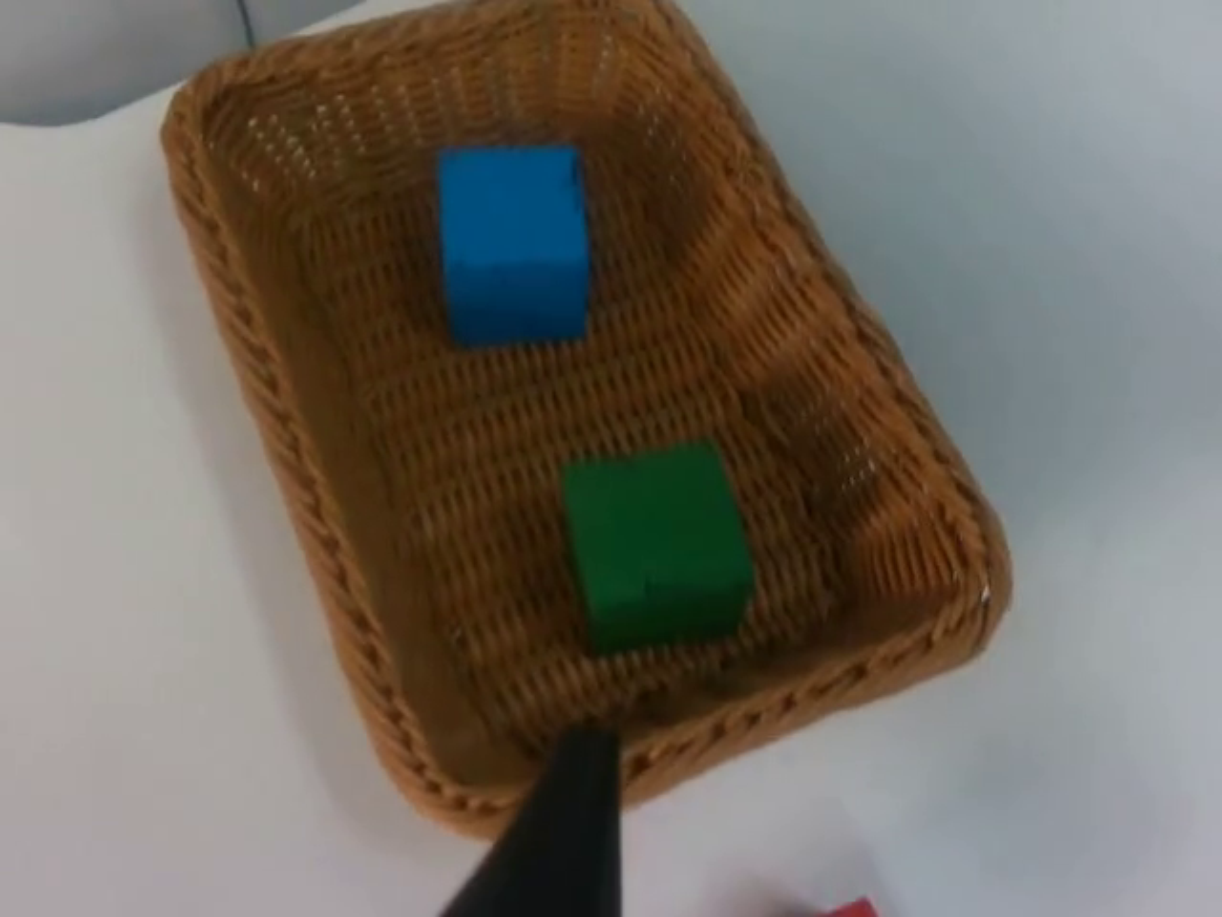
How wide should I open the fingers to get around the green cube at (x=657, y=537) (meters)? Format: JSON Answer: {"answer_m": 0.052}
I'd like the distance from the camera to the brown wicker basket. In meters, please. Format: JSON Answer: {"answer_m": 0.409}
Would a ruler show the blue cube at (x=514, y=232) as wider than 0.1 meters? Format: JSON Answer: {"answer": false}
